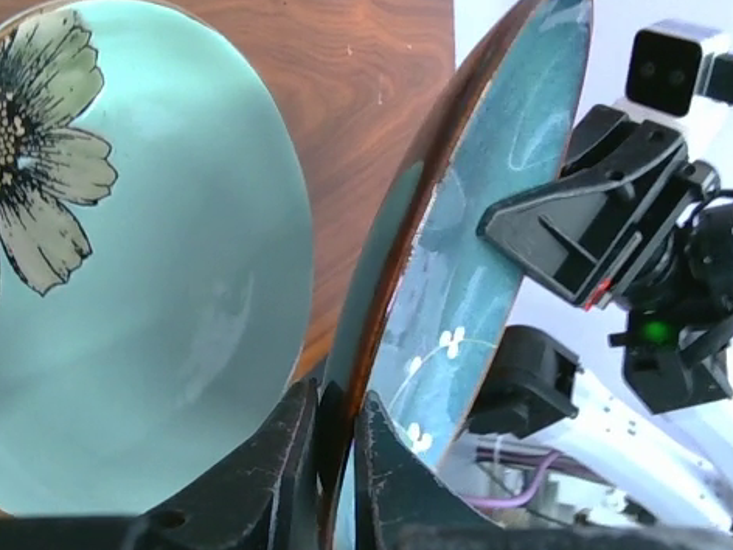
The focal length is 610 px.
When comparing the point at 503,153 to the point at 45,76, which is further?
the point at 503,153

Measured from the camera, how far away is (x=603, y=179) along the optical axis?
0.298 m

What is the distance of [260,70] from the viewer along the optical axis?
1.138 feet

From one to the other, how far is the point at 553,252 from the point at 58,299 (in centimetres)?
22.5

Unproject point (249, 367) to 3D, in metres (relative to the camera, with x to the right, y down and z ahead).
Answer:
(-0.057, 0.045, 0.292)

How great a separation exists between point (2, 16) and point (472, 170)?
0.175 meters

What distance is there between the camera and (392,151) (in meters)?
0.533

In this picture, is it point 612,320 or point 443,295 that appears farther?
point 612,320

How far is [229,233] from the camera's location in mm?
281

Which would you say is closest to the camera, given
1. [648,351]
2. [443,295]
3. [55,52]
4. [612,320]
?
[55,52]

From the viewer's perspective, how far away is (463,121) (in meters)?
0.130

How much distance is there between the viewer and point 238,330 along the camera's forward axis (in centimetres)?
28.9

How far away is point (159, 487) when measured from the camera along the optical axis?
0.733 ft

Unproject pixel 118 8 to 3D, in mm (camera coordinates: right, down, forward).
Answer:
(-83, -90, 206)

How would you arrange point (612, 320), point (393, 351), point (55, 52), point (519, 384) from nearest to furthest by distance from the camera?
point (55, 52) < point (393, 351) < point (519, 384) < point (612, 320)

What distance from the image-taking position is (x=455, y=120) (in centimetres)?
12.9

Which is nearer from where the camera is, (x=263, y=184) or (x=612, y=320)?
(x=263, y=184)

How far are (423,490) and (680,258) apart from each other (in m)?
0.350

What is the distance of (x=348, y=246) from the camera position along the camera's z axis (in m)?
0.466

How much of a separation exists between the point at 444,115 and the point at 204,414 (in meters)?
0.184

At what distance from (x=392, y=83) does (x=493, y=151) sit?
0.305 metres

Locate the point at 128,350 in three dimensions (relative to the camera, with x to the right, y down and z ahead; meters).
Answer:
(-0.093, 0.029, 0.235)

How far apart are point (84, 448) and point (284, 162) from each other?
0.518 ft
